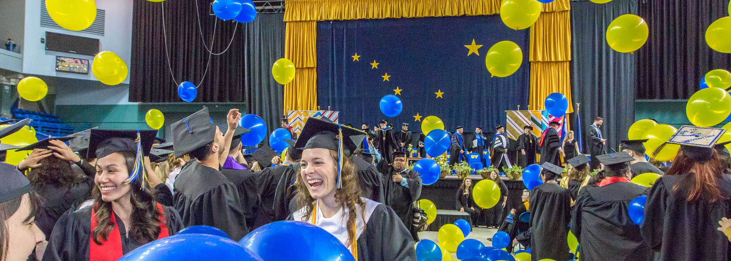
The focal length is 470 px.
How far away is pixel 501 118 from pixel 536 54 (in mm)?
1975

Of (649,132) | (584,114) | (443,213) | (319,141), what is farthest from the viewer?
(584,114)

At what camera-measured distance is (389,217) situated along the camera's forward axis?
5.59 ft

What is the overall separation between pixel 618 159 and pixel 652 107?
11.6 meters

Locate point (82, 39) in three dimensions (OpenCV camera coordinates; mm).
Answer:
(-8811, -2843, 13906)

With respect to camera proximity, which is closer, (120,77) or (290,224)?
(290,224)

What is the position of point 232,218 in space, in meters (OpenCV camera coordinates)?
(-0.74, 0.49, 2.55)

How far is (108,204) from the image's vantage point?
5.92 feet

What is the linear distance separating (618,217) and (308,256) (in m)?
3.28

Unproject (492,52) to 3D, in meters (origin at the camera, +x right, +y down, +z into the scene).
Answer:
(1.92, -1.18, 7.27)

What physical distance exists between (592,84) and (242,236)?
12.8m

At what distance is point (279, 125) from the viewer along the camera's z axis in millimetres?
14284

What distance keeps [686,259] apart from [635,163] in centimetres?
154

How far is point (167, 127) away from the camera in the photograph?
49.2 ft

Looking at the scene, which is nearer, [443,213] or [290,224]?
[290,224]

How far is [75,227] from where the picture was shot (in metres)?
1.69

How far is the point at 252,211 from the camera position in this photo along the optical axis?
10.0 ft

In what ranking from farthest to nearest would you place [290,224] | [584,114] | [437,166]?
1. [584,114]
2. [437,166]
3. [290,224]

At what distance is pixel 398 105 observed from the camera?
388 inches

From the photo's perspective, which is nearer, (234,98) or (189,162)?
(189,162)

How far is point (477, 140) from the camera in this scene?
12.6 metres

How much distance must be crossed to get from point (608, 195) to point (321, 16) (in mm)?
11497

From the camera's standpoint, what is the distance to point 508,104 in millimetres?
13459
